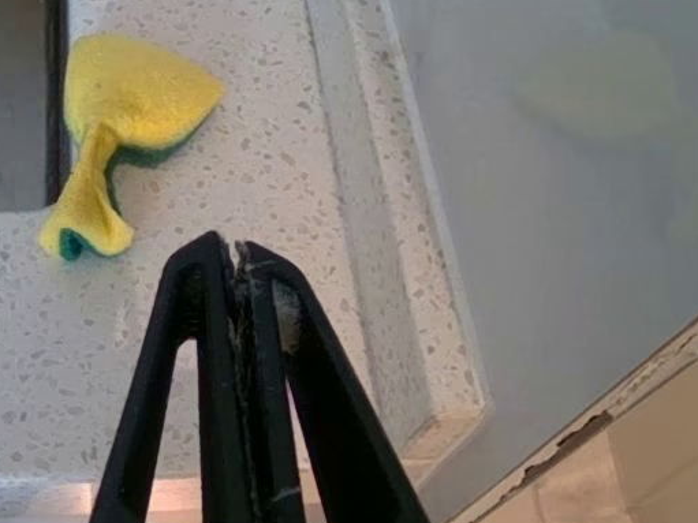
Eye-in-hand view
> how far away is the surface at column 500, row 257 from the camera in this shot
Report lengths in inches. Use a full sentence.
The surface at column 500, row 257 has a depth from the camera of 8.8 in.
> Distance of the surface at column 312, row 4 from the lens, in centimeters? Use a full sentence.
The surface at column 312, row 4 sits 34.3 cm from the camera.
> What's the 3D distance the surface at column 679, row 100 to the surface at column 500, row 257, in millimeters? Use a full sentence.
The actual distance between the surface at column 679, row 100 and the surface at column 500, row 257 is close to 64 mm.
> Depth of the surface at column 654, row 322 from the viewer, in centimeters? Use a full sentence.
The camera sees the surface at column 654, row 322 at a depth of 17.4 cm.
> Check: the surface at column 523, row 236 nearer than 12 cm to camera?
No.
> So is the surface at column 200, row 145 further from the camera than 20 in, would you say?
No.
